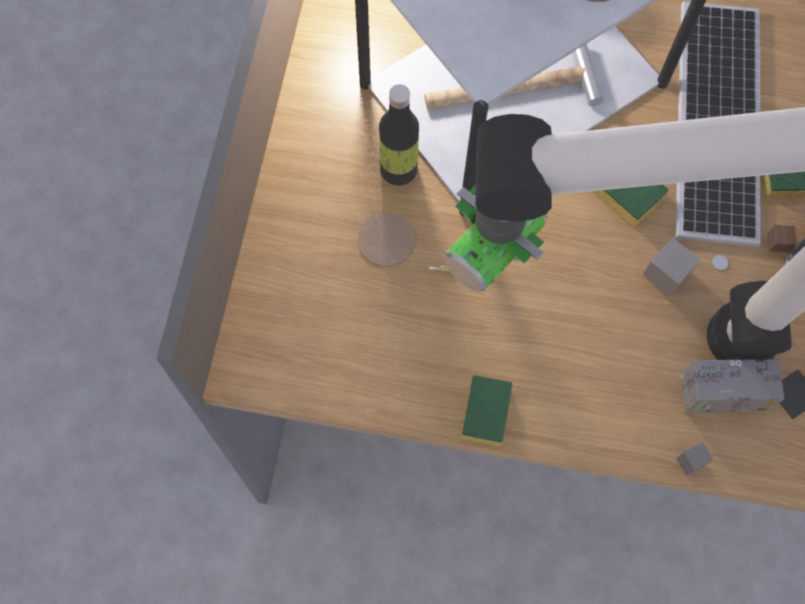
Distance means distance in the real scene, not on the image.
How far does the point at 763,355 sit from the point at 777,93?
0.48m

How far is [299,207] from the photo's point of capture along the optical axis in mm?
1702

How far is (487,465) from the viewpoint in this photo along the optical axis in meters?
2.46

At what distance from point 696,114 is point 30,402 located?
5.345ft

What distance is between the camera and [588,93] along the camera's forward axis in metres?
1.74

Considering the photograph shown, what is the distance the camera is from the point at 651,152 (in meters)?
1.07

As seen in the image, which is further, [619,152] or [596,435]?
[596,435]

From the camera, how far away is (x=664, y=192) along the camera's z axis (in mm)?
1680

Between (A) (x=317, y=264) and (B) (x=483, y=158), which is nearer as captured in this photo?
(B) (x=483, y=158)

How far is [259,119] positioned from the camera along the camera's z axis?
164.7 centimetres

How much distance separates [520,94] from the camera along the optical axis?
176.4cm

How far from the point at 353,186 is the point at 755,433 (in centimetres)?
71.7

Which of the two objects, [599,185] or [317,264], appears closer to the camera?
[599,185]

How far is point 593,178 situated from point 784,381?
68.1 centimetres

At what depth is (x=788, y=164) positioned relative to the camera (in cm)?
104.4

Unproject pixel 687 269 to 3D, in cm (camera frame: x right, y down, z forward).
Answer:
(42.6, -4.9, 161.4)

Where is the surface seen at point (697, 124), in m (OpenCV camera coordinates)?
(0.292, -0.175, 1.066)
